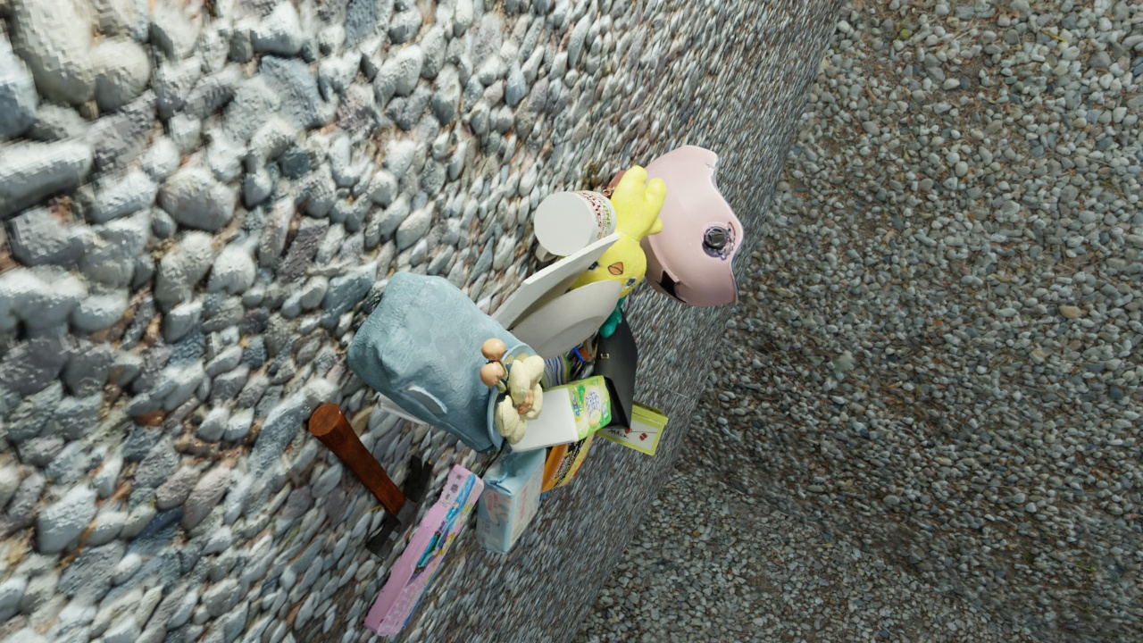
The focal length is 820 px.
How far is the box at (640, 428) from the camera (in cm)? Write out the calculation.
Endpoints: (598, 432), (654, 454)
True size ≈ 11.9 cm
Size in the image = √((654 - 598)² + (454 - 432)²) = 60 px
Distance from the camera = focal length × true size / size in the image = 820 × 11.9 / 60 = 162.6 cm
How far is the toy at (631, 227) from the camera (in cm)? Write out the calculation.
Endpoints: (639, 165), (585, 285)
True size ≈ 17.7 cm
Size in the image = √((639 - 585)² + (285 - 165)²) = 132 px
Distance from the camera = focal length × true size / size in the image = 820 × 17.7 / 132 = 110.0 cm
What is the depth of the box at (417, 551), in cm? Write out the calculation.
Endpoints: (473, 473), (376, 633)
True size ≈ 25.4 cm
Size in the image = √((473 - 376)² + (633 - 473)²) = 187 px
Distance from the camera = focal length × true size / size in the image = 820 × 25.4 / 187 = 111.4 cm
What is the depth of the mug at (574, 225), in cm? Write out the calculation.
Endpoints: (533, 225), (616, 225)
True size ≈ 10.2 cm
Size in the image = 616 - 533 = 83 px
Distance from the camera = focal length × true size / size in the image = 820 × 10.2 / 83 = 100.8 cm
